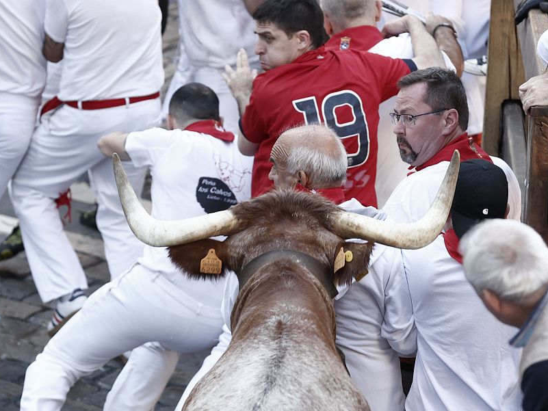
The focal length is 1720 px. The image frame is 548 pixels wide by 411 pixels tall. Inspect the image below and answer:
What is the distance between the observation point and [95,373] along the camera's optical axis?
37.4ft

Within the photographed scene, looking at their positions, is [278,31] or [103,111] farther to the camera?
[103,111]

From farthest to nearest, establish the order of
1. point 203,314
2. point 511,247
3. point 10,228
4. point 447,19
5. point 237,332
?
1. point 10,228
2. point 447,19
3. point 203,314
4. point 237,332
5. point 511,247

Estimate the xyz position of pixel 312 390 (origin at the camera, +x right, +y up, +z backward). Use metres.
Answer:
(0.12, -0.55, -5.13)

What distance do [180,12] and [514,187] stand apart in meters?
6.62

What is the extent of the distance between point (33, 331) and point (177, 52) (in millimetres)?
7800

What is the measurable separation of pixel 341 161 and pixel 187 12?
6313 millimetres

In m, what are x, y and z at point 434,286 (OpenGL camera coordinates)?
(0.60, -0.30, -6.44)

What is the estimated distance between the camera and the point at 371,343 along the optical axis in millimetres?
6834

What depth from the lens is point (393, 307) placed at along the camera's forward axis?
672 cm

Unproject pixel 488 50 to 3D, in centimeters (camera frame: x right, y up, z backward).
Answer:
(146, 105, -1173)

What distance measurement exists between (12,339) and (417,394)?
5.96m

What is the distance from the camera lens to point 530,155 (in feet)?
24.3

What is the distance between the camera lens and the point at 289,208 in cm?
634

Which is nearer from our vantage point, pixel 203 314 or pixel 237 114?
pixel 203 314

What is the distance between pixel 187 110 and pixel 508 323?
552cm

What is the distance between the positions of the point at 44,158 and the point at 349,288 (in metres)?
6.13

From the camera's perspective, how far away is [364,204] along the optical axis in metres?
9.08

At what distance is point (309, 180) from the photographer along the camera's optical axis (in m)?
7.14

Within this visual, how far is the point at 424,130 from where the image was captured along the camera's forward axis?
7778 mm

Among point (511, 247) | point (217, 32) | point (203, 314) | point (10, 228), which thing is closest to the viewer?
point (511, 247)

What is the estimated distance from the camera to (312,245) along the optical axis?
625 centimetres
